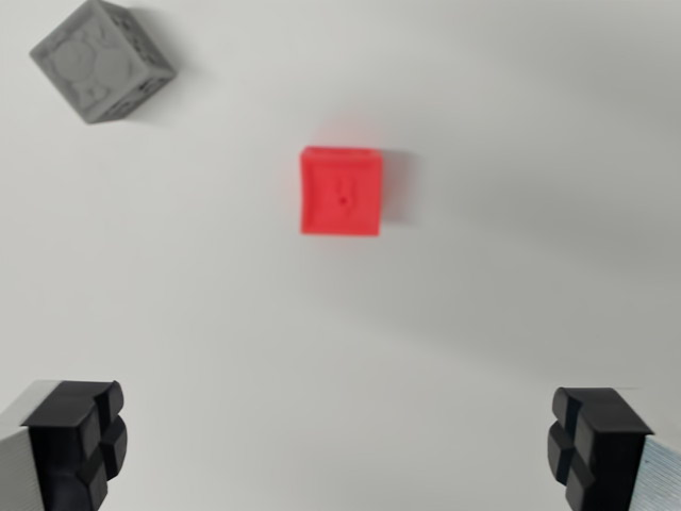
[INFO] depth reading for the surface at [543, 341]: 0.439m.
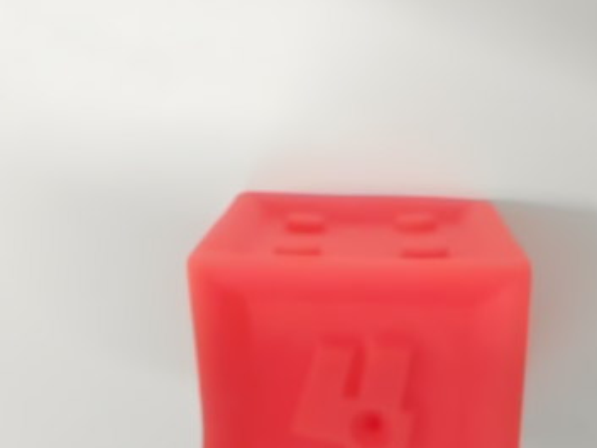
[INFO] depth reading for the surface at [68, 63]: 0.180m.
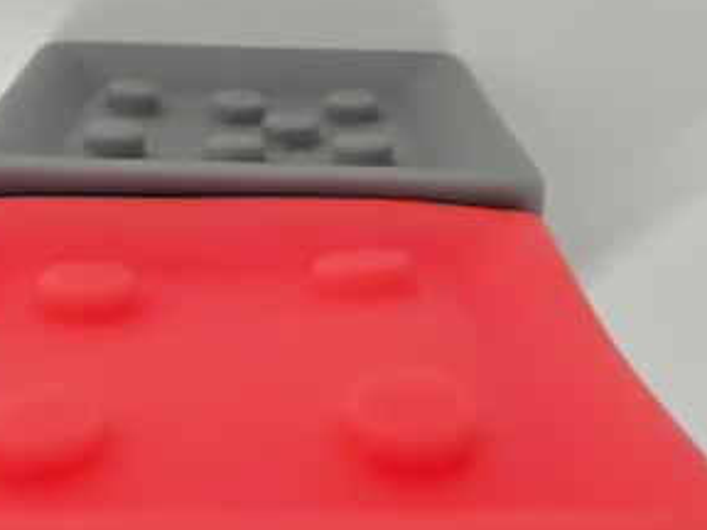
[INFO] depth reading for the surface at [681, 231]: 0.170m.
